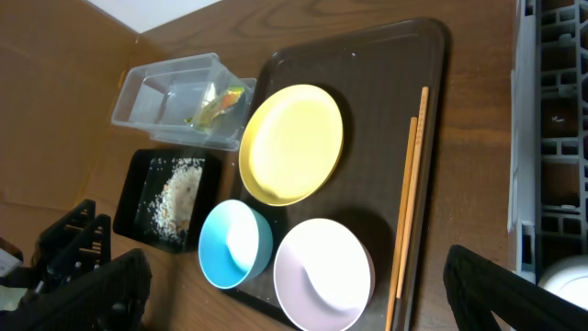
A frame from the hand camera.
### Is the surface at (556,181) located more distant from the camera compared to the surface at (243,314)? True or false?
False.

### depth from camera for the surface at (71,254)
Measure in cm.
Approx. 35.1 centimetres.

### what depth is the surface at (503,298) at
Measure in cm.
Approx. 7.0 centimetres.

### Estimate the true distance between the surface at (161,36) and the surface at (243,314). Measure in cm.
Approx. 79.0 centimetres.

